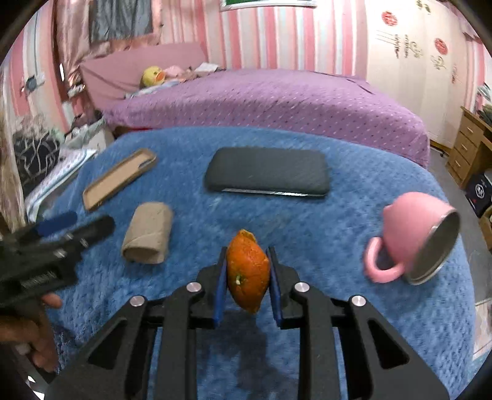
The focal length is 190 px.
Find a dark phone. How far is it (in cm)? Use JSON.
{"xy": [243, 170], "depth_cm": 23.2}
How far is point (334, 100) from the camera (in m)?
0.674
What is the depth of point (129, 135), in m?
0.387
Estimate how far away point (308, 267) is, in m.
0.150
